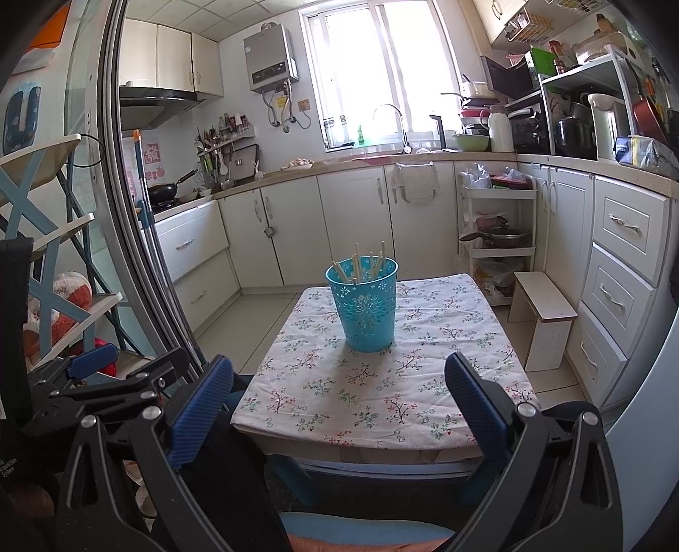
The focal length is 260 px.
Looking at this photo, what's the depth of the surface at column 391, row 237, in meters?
1.415
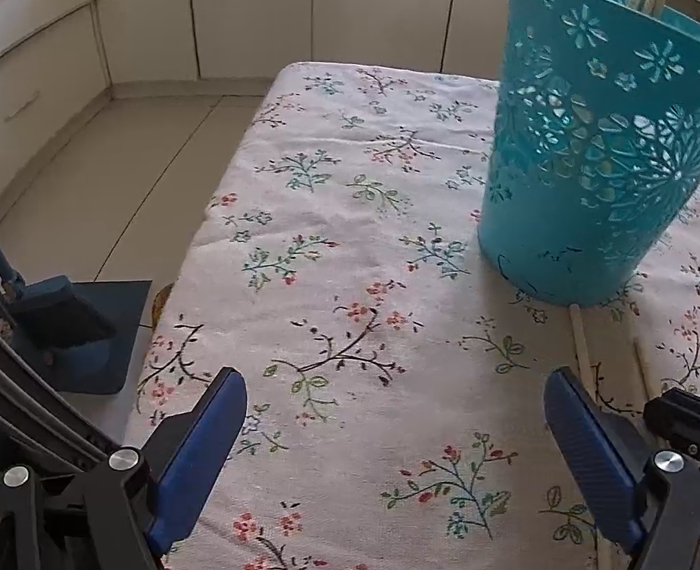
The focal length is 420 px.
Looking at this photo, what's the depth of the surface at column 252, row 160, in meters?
0.284
